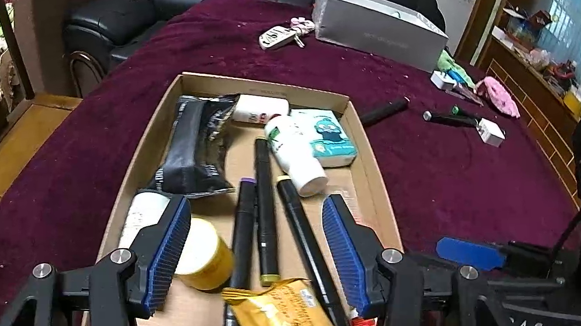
Tap the white bottle seen at x=289, y=143 on its left side, camera view. Does the white bottle seen at x=289, y=143 end up farther or closer, relative to the black pouch? Farther.
If the black pouch tows the white bottle seen at x=289, y=143 behind it, which way is the pair heading in the image, right or left? Left.
Would the yellow snack packet seen at x=284, y=321 need a longer hook than the black pouch to pull it in to the camera? No.
